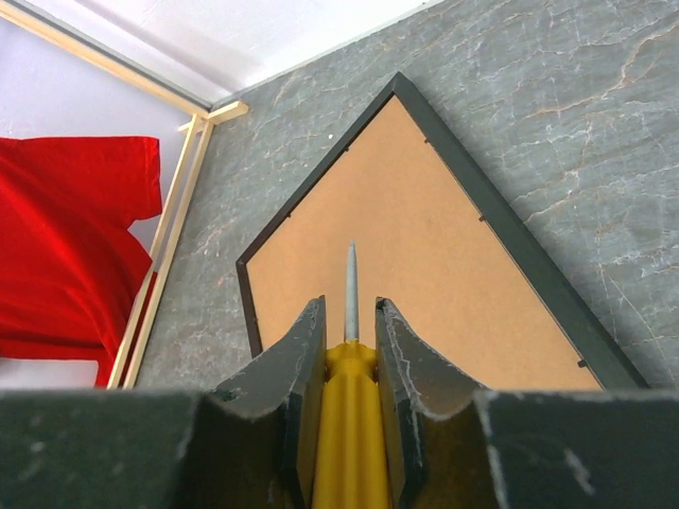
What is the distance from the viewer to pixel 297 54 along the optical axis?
74.8 cm

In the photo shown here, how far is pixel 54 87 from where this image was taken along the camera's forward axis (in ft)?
2.838

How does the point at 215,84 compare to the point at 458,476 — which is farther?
the point at 215,84

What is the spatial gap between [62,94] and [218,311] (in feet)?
1.757

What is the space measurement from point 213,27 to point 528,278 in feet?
2.215

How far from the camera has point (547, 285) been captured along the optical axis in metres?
0.319

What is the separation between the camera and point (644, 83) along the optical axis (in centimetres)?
33.2

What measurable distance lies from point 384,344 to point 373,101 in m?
0.474

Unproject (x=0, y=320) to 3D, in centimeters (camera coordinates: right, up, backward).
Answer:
(-56.6, -11.1, -78.3)

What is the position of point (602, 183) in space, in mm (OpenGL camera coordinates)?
(196, 53, -333)

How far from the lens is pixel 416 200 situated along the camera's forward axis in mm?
442

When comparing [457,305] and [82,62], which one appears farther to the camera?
[82,62]

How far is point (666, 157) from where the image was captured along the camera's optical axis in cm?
30.6

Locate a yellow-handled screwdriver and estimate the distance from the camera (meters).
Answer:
(350,425), 0.098 meters

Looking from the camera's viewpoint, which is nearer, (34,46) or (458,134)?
(458,134)

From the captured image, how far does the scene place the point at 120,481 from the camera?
0.030 meters

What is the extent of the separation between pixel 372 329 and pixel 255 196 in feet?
1.229

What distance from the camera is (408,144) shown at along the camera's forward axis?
0.474 m
